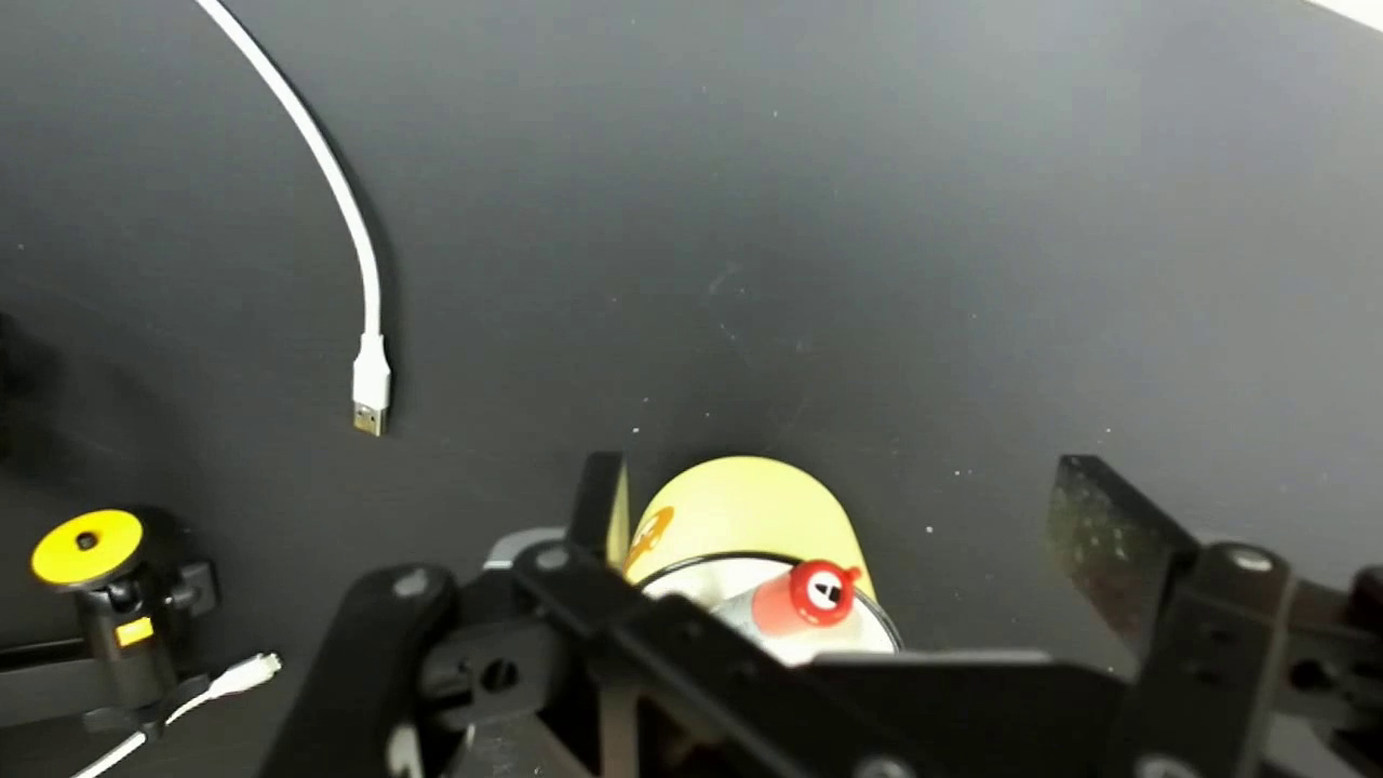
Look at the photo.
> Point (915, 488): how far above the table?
0.000m.
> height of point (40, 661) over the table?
0.040m.
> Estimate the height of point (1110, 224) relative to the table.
0.000m.
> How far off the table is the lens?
0.284m.
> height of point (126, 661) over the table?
0.037m.
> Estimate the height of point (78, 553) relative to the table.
0.041m.
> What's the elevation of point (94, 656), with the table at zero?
0.038m.
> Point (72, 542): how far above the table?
0.036m.
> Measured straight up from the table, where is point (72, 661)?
0.040m.
